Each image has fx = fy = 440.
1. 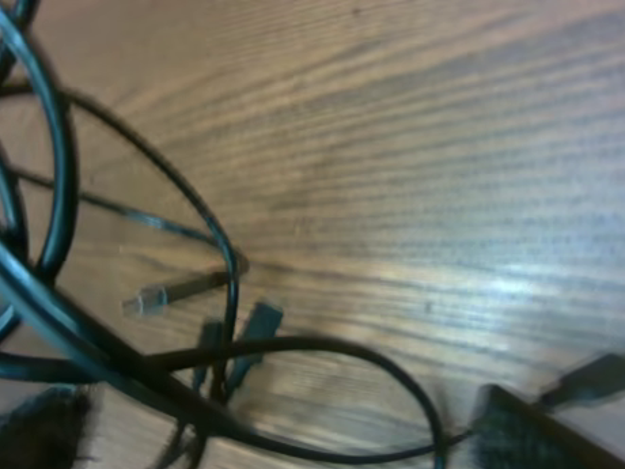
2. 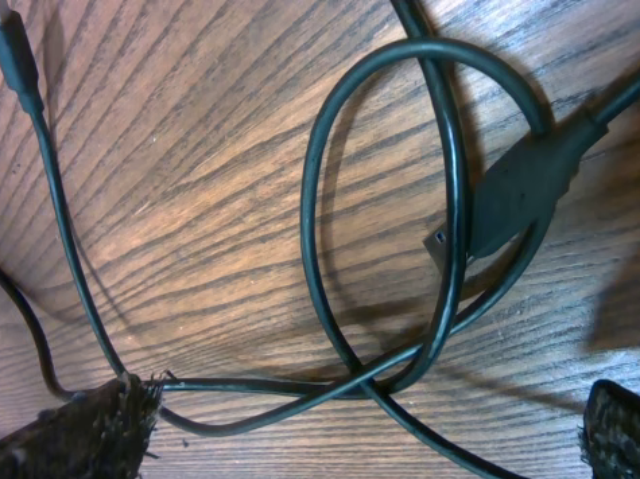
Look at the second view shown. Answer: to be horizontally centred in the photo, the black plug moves right.
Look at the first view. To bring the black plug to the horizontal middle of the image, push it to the left.
